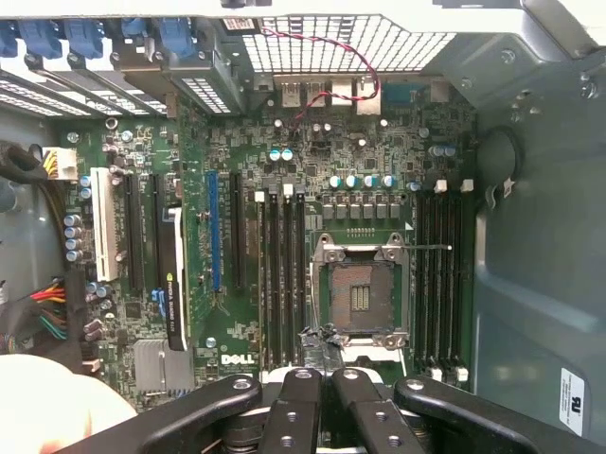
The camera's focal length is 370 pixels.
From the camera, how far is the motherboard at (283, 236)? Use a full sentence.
Looking through the camera, the motherboard at (283, 236) is about 0.291 m away.
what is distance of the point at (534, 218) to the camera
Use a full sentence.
The point at (534, 218) has a depth from the camera of 0.226 m.
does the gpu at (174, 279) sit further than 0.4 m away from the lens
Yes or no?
No.
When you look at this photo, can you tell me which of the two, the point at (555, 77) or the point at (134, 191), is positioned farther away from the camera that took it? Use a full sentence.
Of the point at (555, 77) and the point at (134, 191), the one with the larger depth is the point at (134, 191).
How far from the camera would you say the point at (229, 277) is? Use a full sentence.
From the viewpoint of this photo, the point at (229, 277) is 0.295 m away.
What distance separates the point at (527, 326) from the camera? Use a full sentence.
The range from the camera to the point at (527, 326) is 0.232 m.
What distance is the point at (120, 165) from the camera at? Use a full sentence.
The distance from the camera to the point at (120, 165) comes out to 0.285 m.
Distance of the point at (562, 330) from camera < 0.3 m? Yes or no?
Yes.
